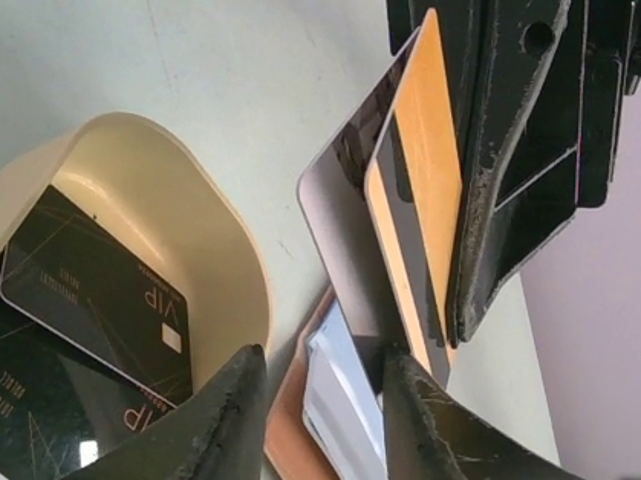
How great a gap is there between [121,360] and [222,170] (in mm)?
138

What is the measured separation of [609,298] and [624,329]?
0.143 feet

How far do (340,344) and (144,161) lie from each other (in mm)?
181

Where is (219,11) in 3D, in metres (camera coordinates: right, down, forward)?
(-0.054, -0.122, 0.359)

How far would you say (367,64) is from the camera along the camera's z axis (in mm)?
541

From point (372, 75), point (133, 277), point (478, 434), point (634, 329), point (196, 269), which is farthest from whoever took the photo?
point (634, 329)

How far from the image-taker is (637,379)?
82.9cm

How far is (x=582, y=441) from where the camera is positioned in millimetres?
855

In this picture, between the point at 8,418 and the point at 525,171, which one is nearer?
the point at 8,418

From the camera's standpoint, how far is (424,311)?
0.146m

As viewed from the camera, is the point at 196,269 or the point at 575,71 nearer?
the point at 575,71

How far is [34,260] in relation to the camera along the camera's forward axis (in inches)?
7.33

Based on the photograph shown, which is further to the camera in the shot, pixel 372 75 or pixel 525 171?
pixel 372 75

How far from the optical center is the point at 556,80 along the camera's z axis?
0.650 ft

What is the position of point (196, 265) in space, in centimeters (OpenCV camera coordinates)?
(-4.8, 1.0, 25.6)

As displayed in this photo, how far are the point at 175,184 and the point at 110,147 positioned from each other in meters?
0.027

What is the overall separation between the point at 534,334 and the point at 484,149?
0.784 meters

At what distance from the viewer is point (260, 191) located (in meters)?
0.346

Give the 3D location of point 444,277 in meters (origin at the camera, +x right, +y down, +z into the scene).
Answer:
(0.031, 0.009, 0.162)

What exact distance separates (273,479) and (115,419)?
0.118 metres

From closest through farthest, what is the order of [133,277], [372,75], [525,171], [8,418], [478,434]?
[478,434] → [8,418] → [525,171] → [133,277] → [372,75]

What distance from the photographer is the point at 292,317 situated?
1.126 ft

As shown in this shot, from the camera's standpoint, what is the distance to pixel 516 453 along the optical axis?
83 millimetres
